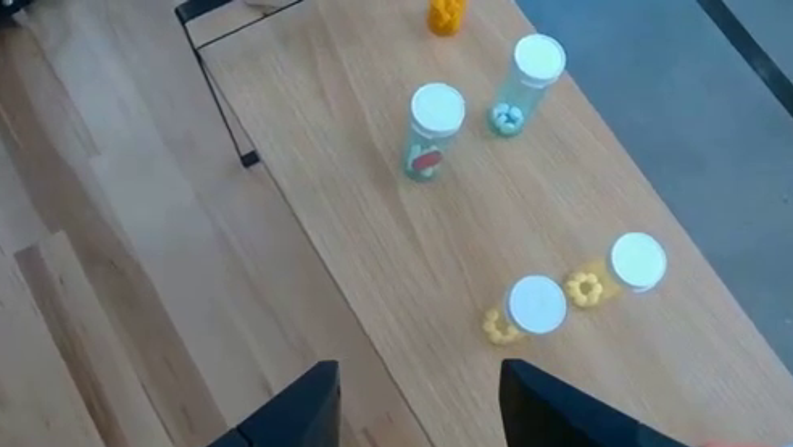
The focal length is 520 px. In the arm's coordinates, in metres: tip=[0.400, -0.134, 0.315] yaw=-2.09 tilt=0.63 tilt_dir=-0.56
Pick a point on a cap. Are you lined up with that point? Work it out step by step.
Cap: at (535, 307)
Spot straight below the gripper: (380, 420)
Offset right in the image ~ 0.063 m
Offset up in the image ~ 0.044 m
Image right, in the arm's axes = (cos(yaw), sin(yaw)) = (cos(-2.09), sin(-2.09)) = (-0.496, -0.868)
Image up, in the arm's axes = (-sin(yaw), cos(yaw)) = (0.868, -0.496)
Move = offset right * image right + offset up * image up = 0.063 * (-0.496, -0.868) + 0.044 * (0.868, -0.496) = (0.007, -0.077) m
New position = tip + move = (0.400, -0.134) + (0.007, -0.077) = (0.407, -0.211) m
Length of the move = sqrt(0.007**2 + (-0.077)**2) = 0.077 m
Lined up (within 0.02 m)? 0.077 >= 0.02, so no
